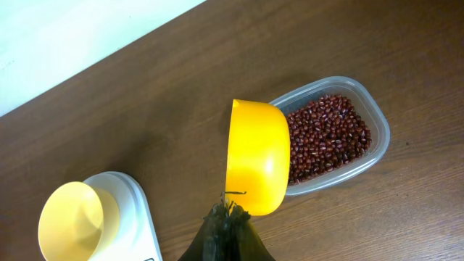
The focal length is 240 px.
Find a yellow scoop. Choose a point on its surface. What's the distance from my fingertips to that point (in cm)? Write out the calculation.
Where the fingertips would meet: at (229, 216), depth ≈ 9.5 cm
Yellow scoop: at (80, 217), depth ≈ 38.2 cm
Ahead = object depth − fingertip depth = 38.2 − 9.5 = 28.7 cm
Right of the fingertips ≈ -24.6 cm
Down from the fingertips ≈ 10.8 cm
Total distance = √(ahead² + right² + down²) = √(28.7² + (-24.6)² + 10.8²) = 39.3 cm
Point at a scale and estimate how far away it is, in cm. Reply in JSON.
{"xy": [134, 246], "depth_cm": 36.3}
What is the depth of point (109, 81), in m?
0.498
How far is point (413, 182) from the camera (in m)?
0.303
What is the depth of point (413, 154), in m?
0.310
